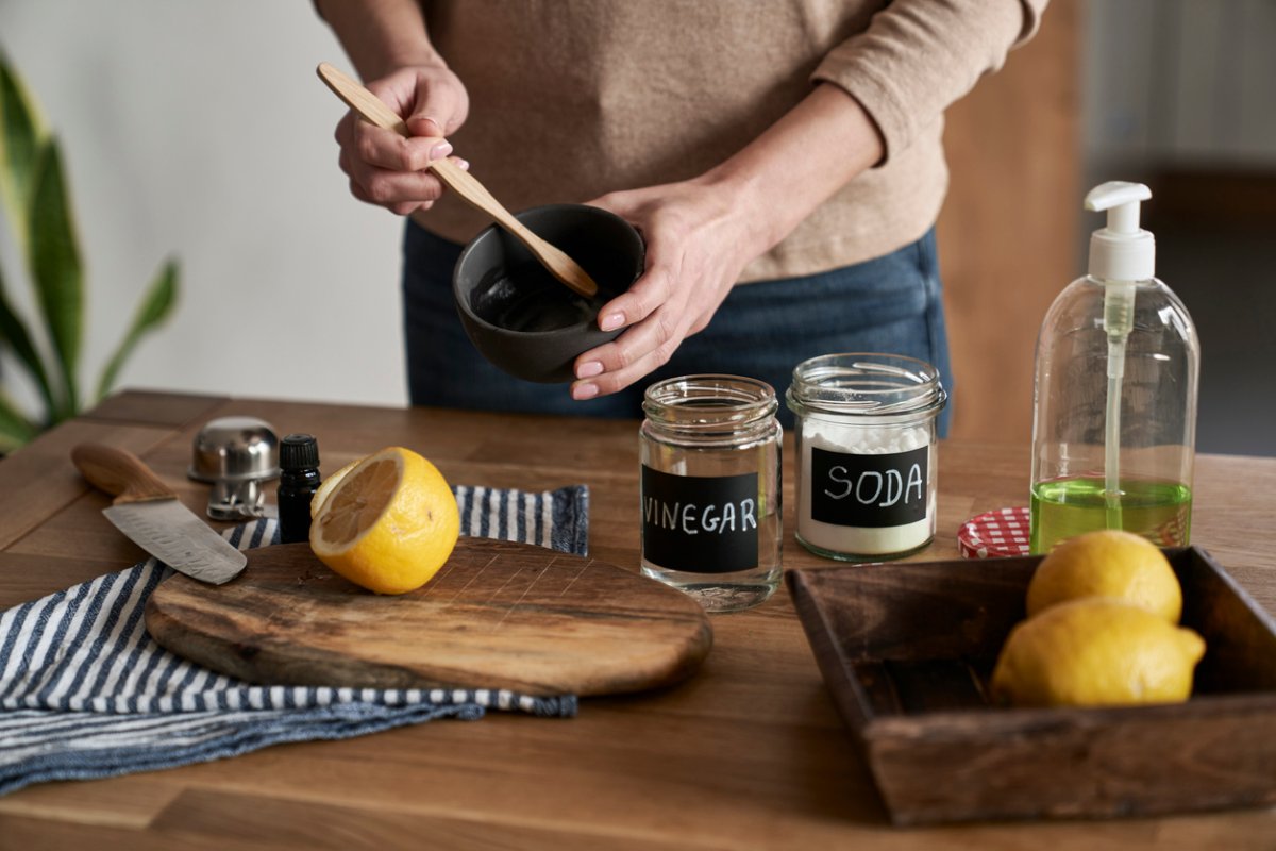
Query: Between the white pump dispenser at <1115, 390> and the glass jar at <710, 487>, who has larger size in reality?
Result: the white pump dispenser
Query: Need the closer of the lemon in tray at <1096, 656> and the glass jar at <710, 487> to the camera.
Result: the lemon in tray
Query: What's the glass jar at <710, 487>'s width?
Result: 7.0 cm
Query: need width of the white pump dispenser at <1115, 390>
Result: 8.3 cm
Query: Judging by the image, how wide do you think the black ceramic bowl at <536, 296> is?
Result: 10.4 cm
